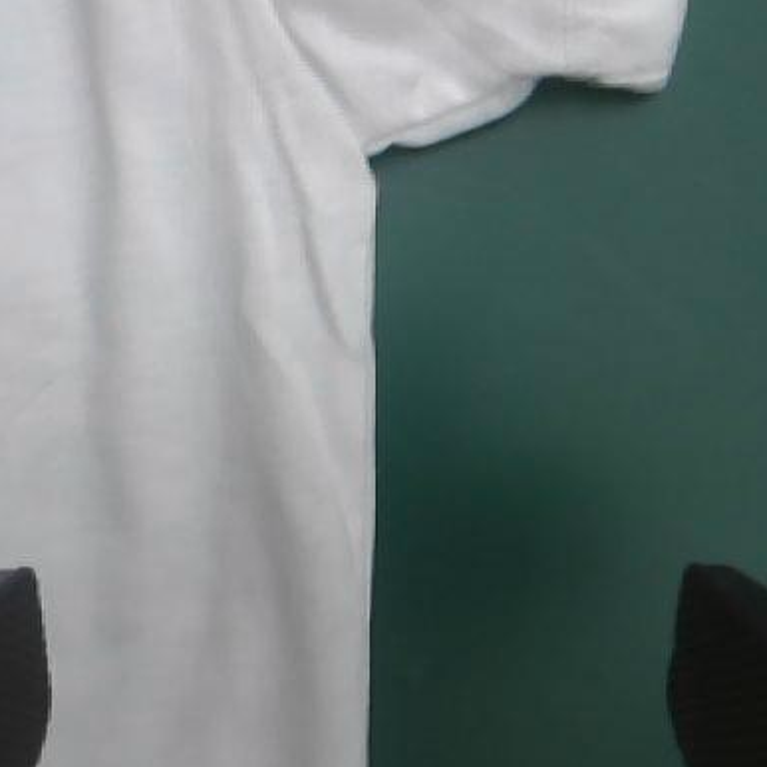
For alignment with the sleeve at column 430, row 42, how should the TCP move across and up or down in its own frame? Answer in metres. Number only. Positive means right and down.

0.016, -0.067

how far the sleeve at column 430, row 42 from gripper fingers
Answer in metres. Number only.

0.123

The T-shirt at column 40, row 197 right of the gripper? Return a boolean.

False

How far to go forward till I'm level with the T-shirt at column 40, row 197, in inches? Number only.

3.6

